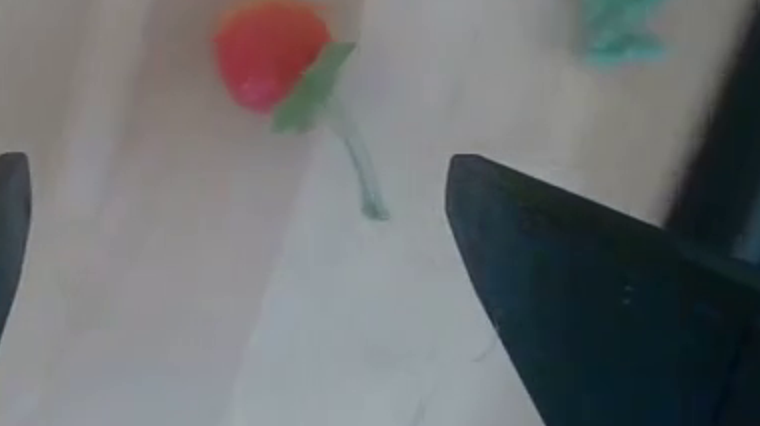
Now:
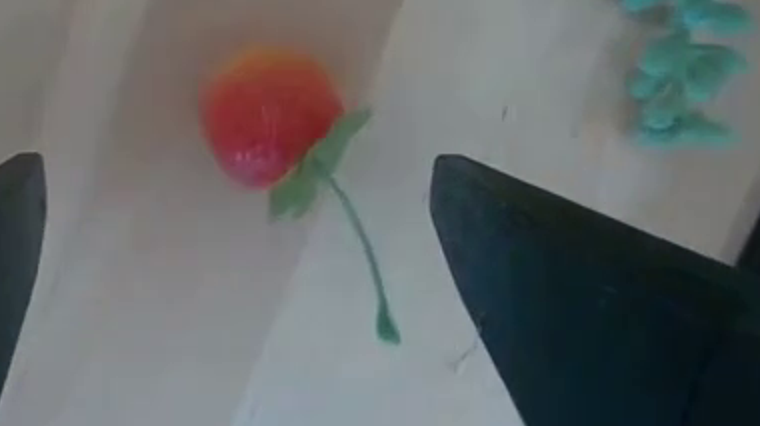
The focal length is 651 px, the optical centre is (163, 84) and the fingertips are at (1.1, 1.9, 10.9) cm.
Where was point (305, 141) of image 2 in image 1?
[300, 67]
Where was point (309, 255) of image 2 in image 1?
[311, 171]
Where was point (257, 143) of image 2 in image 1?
[259, 72]
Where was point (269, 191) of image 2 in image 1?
[271, 112]
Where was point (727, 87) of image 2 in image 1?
[661, 6]
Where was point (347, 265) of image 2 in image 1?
[343, 174]
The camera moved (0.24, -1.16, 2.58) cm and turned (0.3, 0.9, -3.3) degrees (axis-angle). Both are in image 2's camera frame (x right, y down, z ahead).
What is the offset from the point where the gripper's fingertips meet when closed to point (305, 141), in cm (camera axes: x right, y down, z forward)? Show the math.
Match in image 1: (300, 67)
Lens distortion: small
With the camera's turn undone = (300, 67) rotated by (-0.3, -0.9, 3.3) degrees = (290, 78)
Shift in y = 78 - 141 = -63 px
Pixels from centre = 78 - 84 = -6 px
Depth = (focal length * move down - pixels from centre * move ahead) / shift = (651 * (-1.16) - (-6) * 2.58) / (-63) = (-755.16 - (-15.48)) / (-63) = -739.68 / (-63) = 11.7 cm
Right of the camera = (x - centre x) * depth / focal length = (305 - 163) * 11.7 / 651 = 2.6 cm
Down from the camera = (y - centre y) * depth / focal length = (141 - 84) * 11.7 / 651 = 1.0 cm
Offset = (right, down, depth) - fingertips = (2.6, 1.0, 11.7) - (1.1, 1.9, 10.9) = (1.5, -0.9, 0.8) cm
Between the fingers? maybe
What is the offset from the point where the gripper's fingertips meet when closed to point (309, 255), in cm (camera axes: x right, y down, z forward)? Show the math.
Match in image 1: (311, 171)
Lens distortion: small
With the camera's turn undone = (311, 171) rotated by (-0.3, -0.9, 3.3) degrees = (295, 182)
Shift in y = 182 - 255 = -73 px
Pixels from centre = 182 - 84 = 98 px
Depth = (focal length * move down - pixels from centre * move ahead) / shift = (651 * (-1.16) - 98 * 2.58) / (-73) = (-755.16 - 252.84) / (-73) = -1008 / (-73) = 13.8 cm
Right of the camera = (x - centre x) * depth / focal length = (309 - 163) * 13.8 / 651 = 3.1 cm
Down from the camera = (y - centre y) * depth / focal length = (255 - 84) * 13.8 / 651 = 3.6 cm
Offset = (right, down, depth) - fingertips = (3.1, 3.6, 13.8) - (1.1, 1.9, 10.9) = (2.0, 1.7, 2.9) cm
Between the fingers? no
